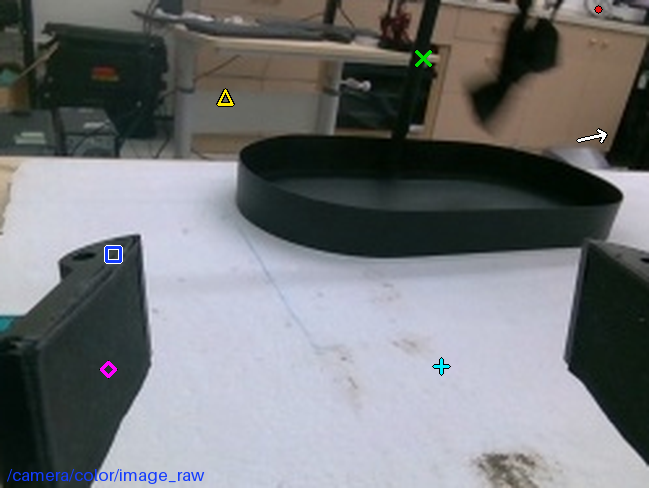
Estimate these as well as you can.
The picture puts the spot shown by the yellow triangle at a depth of 1.96 meters.
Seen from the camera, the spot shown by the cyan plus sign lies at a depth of 0.24 meters.
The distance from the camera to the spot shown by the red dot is 3.58 meters.
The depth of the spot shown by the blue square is 0.09 meters.
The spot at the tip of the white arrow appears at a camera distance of 3.48 meters.
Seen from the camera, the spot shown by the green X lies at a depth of 0.44 meters.
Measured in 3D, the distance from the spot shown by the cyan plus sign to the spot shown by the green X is 0.28 meters.
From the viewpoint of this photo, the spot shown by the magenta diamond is 0.08 meters away.
